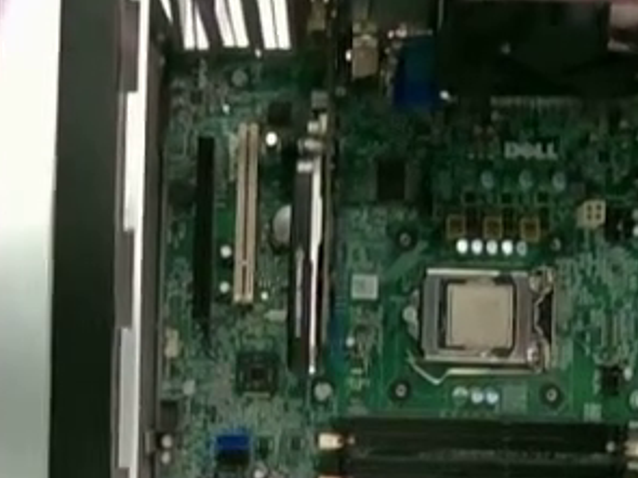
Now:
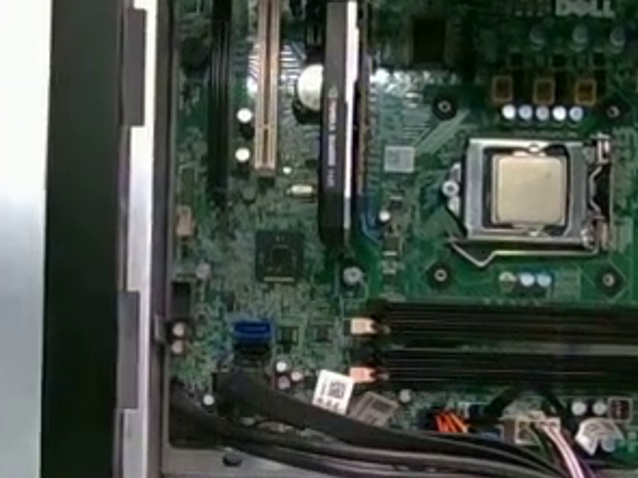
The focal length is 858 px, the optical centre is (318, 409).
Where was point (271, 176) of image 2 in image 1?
[249, 303]
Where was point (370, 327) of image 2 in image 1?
[337, 442]
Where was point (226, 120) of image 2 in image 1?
[209, 252]
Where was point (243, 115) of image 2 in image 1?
[224, 250]
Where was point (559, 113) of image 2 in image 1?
[506, 247]
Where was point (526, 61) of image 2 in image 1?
[478, 199]
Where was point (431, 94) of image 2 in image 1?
[393, 228]
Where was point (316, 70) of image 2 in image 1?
[288, 211]
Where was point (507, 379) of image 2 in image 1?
out of view
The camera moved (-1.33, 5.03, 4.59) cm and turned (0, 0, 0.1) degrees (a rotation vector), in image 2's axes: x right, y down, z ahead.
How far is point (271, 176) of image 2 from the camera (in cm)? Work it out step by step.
In image 1: (249, 303)
Lens distortion: small
With the camera's turn undone = (249, 303) rotated by (0, 0, -0.1) degrees = (249, 303)
Parallax in y = 303 - 176 = 127 px
Pixels from centre = 303 - 409 = -106 px
Depth = (focal length × move down - pixels from centre × move ahead) / parallax = (858 × 5.03 - (-106) × 4.59) / 127 = (4315.74 - (-486.54)) / 127 = 4802.28 / 127 = 37.8 cm
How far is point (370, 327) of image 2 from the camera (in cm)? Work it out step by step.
In image 1: (337, 442)
Lens distortion: small
With the camera's turn undone = (337, 442) rotated by (0, 0, -0.1) degrees = (337, 442)
Parallax in y = 442 - 327 = 115 px
Pixels from centre = 442 - 409 = 33 px
Depth = (focal length × move down - pixels from centre × move ahead) / parallax = (858 × 5.03 - 33 × 4.59) / 115 = (4315.74 - 151.47) / 115 = 4164.27 / 115 = 36.2 cm
